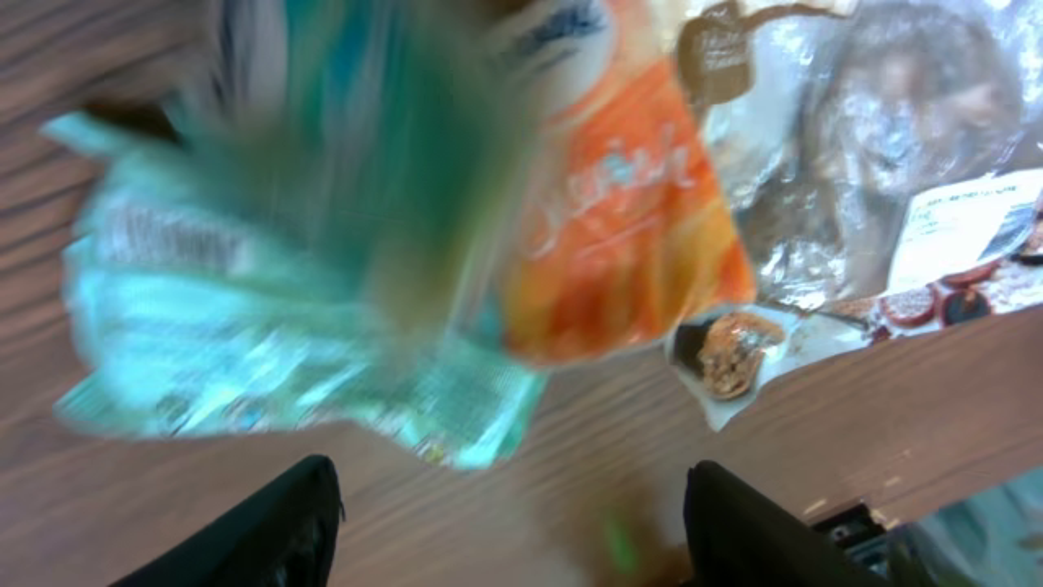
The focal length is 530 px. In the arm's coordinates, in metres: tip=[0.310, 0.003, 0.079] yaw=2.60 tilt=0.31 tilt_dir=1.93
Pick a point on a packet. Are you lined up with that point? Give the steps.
Packet: pixel (624, 255)
Going straight down, the gripper lands at: (452, 253)
Error right in the image ≈ 0.030 m
Error up in the image ≈ 0.026 m
Image right, in the arm's axes = (cos(yaw), sin(yaw)) = (cos(2.60), sin(2.60)) = (-0.857, 0.516)
Image up, in the arm's axes = (-sin(yaw), cos(yaw)) = (-0.516, -0.857)
Move = error right × image right + error up × image up = 0.030 × (-0.857, 0.516) + 0.026 × (-0.516, -0.857) = (-0.039, -0.007) m
Goal = tip + move = (0.310, 0.003) + (-0.039, -0.007) = (0.271, -0.004) m
Length of the move = √((-0.039)² + (-0.007)²) = 0.040 m
Lined up (within 0.02 m)? 0.040 ≥ 0.02, so no
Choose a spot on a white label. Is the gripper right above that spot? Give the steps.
White label: pixel (968, 219)
Going straight down, the gripper lands at: (452, 253)
Error right in the image ≈ 0.154 m
Error up in the image ≈ 0.008 m
Image right, in the arm's axes = (cos(yaw), sin(yaw)) = (cos(2.60), sin(2.60)) = (-0.857, 0.516)
Image up, in the arm's axes = (-sin(yaw), cos(yaw)) = (-0.516, -0.857)
Move = error right × image right + error up × image up = 0.154 × (-0.857, 0.516) + 0.008 × (-0.516, -0.857) = (-0.136, 0.073) m
Goal = tip + move = (0.310, 0.003) + (-0.136, 0.073) = (0.174, 0.076) m
Length of the move = √((-0.136)² + 0.073²) = 0.154 m
Lined up (within 0.02 m)? 0.154 ≥ 0.02, so no
